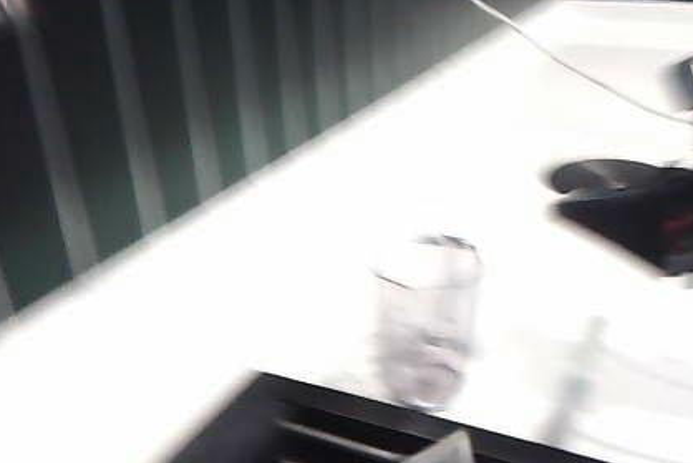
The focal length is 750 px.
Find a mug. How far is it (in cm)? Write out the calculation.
Position in the image: (425, 317)
Edges: (411, 408), (432, 233)
Apparent size = √((432 − 411)² + (408 − 233)²) = 176 px
True size ≈ 12.4 cm
Depth = focal length × true size / apparent size = 750 × 12.4 / 176 = 52.8 cm
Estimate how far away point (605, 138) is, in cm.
106.1
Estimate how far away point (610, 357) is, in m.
0.577
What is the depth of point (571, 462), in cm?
46.4
